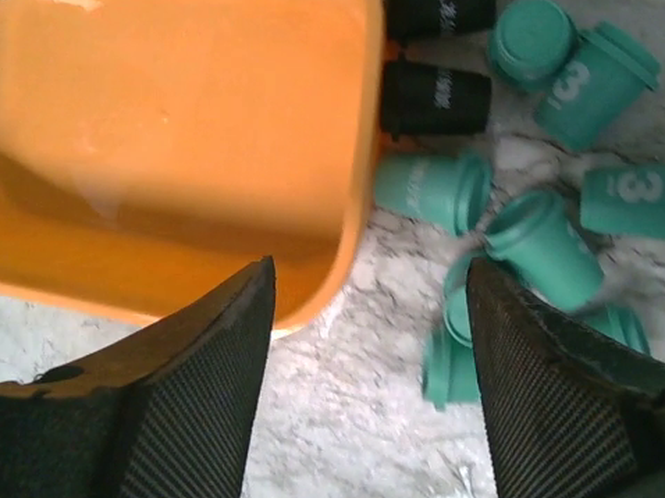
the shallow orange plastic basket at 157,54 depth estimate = 0.272 m.
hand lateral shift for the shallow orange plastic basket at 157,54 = Left 0.105 m.
